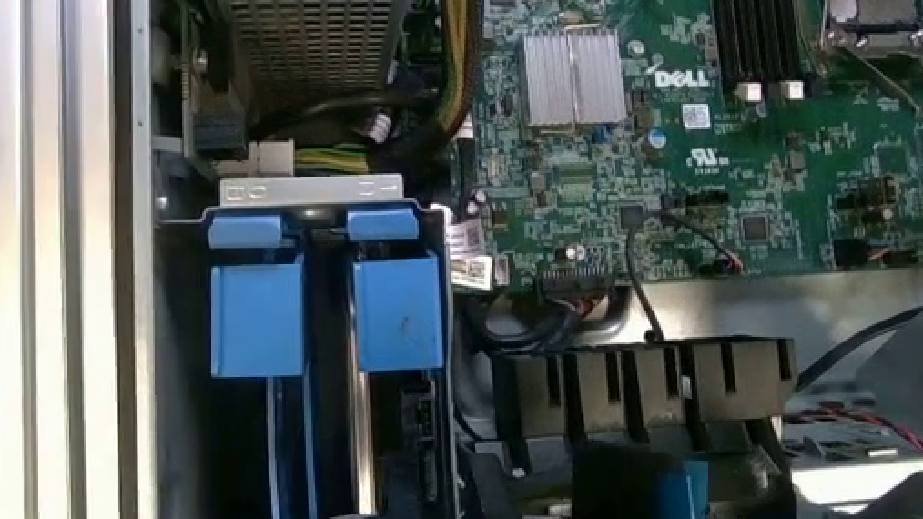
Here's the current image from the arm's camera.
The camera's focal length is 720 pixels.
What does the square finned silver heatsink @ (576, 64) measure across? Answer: approx. 4.2 cm
